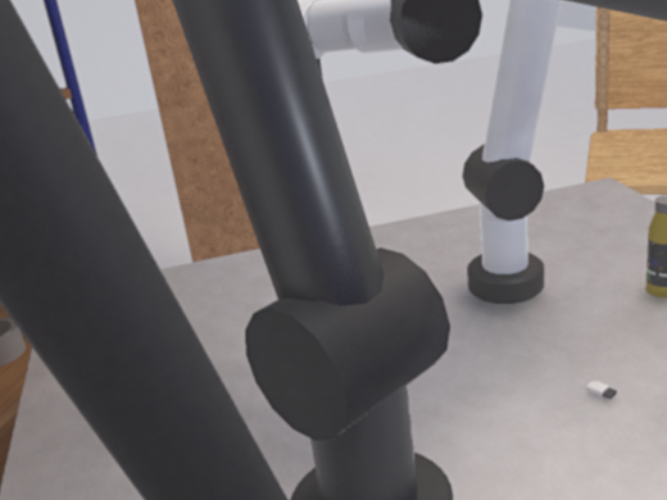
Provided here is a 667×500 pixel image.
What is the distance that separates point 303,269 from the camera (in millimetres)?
563

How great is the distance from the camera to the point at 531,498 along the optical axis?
69.8cm

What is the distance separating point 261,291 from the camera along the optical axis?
3.761ft

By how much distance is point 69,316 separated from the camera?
302mm

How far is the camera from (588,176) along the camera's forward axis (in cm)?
180.6

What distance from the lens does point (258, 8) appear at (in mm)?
527

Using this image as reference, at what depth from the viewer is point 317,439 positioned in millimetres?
590

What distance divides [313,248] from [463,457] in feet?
1.04

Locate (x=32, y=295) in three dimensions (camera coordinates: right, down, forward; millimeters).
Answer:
(-108, 17, 296)

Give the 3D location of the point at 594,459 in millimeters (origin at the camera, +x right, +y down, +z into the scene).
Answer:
(245, 197, 732)

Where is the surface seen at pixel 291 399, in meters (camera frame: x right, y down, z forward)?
(-0.031, 0.111, 0.595)

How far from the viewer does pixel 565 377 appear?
857 mm

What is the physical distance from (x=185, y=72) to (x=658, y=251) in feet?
4.50

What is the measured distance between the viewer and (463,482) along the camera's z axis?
28.68 inches
